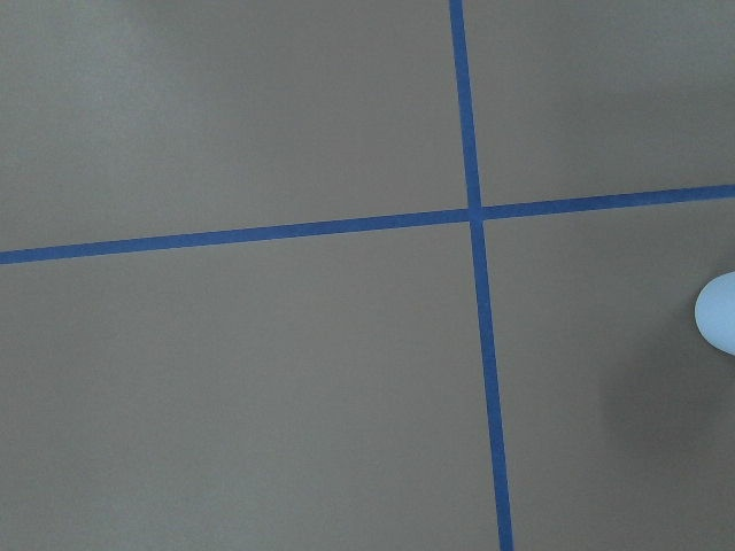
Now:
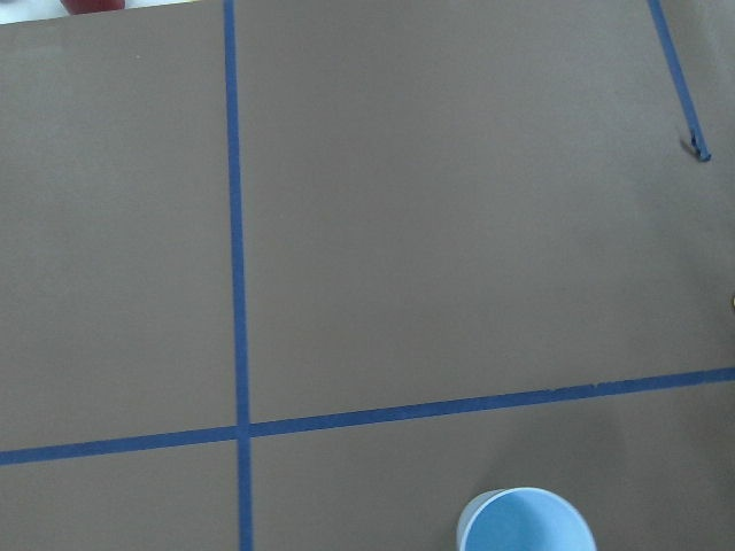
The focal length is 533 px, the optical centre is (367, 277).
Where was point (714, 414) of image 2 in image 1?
out of view
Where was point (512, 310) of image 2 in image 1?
out of view
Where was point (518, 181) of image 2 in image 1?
out of view
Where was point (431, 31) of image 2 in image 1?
out of view
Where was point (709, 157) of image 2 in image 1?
out of view
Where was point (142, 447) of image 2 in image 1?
[379, 228]
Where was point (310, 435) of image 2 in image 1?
[542, 218]
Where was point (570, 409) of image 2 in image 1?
out of view
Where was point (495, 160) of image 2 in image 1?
out of view
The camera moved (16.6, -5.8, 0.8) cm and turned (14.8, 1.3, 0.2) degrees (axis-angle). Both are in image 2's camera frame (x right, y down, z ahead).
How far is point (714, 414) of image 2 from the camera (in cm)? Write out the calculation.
Same point in image 1: out of view, so can't triangulate
Depth by eye ≈ 40.0 cm
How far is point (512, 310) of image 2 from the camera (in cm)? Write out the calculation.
Same point in image 1: out of view, so can't triangulate
Depth by eye ≈ 42.3 cm
